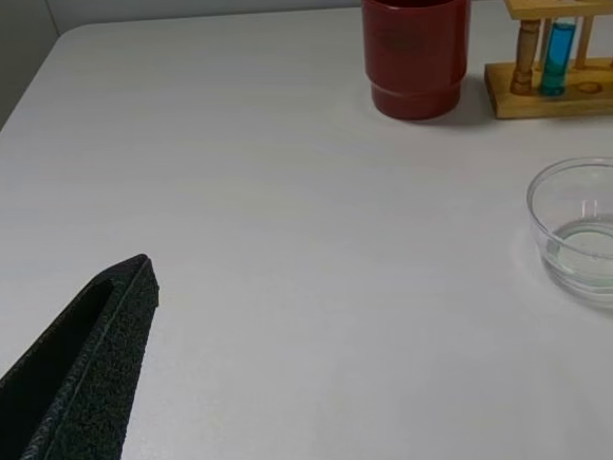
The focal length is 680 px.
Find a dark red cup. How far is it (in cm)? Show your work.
Position in the image: (414, 40)
Endpoints: (364, 42), (468, 42)
Apparent span = 468 - 364 = 104 px
Physical span ≈ 7.5 cm
Distance from the camera = focal length * physical span / apparent span = 680 * 7.5 / 104 = 49.0 cm
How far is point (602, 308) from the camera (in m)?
0.376
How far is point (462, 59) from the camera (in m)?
0.492
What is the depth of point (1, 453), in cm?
7.9
